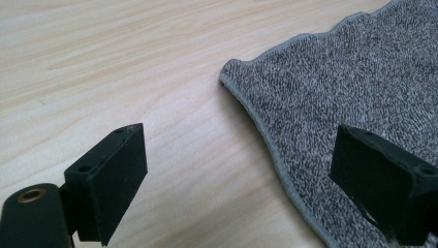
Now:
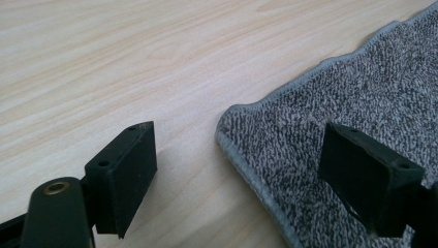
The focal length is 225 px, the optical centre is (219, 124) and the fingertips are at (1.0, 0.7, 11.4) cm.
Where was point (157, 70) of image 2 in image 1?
[178, 37]
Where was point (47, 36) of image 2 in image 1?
[100, 11]
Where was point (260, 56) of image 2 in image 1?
[255, 31]
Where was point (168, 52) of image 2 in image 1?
[187, 25]
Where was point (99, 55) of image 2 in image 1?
[138, 25]
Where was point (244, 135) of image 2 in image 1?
[238, 75]
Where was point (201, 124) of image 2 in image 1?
[209, 72]
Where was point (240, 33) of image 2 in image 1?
[240, 16]
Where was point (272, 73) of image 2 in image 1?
[263, 44]
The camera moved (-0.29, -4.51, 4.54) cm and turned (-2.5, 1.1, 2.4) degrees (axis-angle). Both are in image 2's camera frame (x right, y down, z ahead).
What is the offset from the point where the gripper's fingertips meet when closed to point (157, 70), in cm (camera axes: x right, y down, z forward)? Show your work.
Match in image 1: (178, 37)
Lens distortion: small
Corrected for the turn = (178, 37) rotated by (2.5, -1.1, -2.4) degrees = (169, 27)
Shift in y = 27 − 70 = -43 px
Pixels from centre = 27 − 124 = -97 px
Depth = (focal length × move down − pixels from centre × move ahead) ÷ shift = (225 × (-4.51) − (-97) × 4.54) ÷ (-43) = (-1014.75 − (-440.38)) ÷ (-43) = -574.37 ÷ (-43) = 13.4 cm
Right of the camera = (x − centre x) × depth ÷ focal length = (157 − 219) × 13.4 ÷ 225 = -3.7 cm
Down from the camera = (y − centre y) × depth ÷ focal length = (70 − 124) × 13.4 ÷ 225 = -3.2 cm
Offset = (right, down, depth) − fingertips = (-3.7, -3.2, 13.4) − (1.0, 0.7, 11.4) = (-4.7, -3.9, 2.0) cm
Between the fingers? no
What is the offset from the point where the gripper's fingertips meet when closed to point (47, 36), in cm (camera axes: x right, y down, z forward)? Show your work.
Match in image 1: (100, 11)
Lens distortion: small
Corrected for the turn = (100, 11) rotated by (2.5, -1.1, -2.4) degrees = (87, 3)
Shift in x = 87 − 47 = 40 px
Pixels from centre = 87 − 219 = -132 px
Depth = (focal length × move right − pixels from centre × move ahead) ÷ shift = (225 × (-0.29) − (-132) × 4.54) ÷ 40 = (-65.25 − (-599.28)) ÷ 40 = 534.03 ÷ 40 = 13.4 cm
Right of the camera = (x − centre x) × depth ÷ focal length = (47 − 219) × 13.4 ÷ 225 = -10.2 cm
Down from the camera = (y − centre y) × depth ÷ focal length = (36 − 124) × 13.4 ÷ 225 = -5.2 cm
Offset = (right, down, depth) − fingertips = (-10.2, -5.2, 13.4) − (1.0, 0.7, 11.4) = (-11.2, -5.9, 2.0) cm
Between the fingers? no
